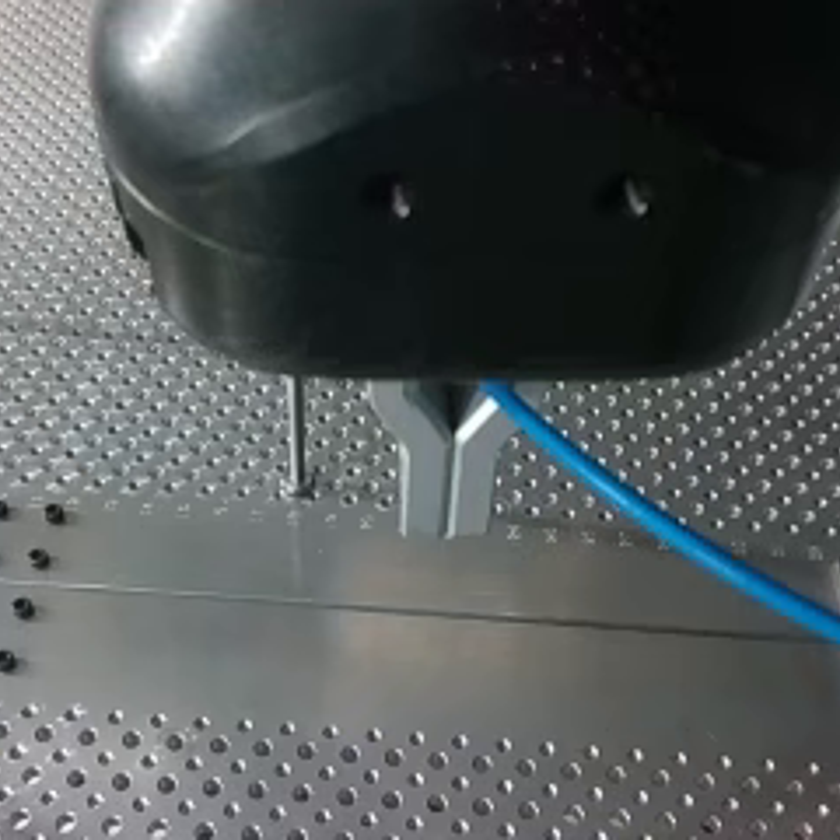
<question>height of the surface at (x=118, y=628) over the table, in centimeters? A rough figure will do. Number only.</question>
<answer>0</answer>
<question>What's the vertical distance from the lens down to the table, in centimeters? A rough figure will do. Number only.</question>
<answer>46</answer>
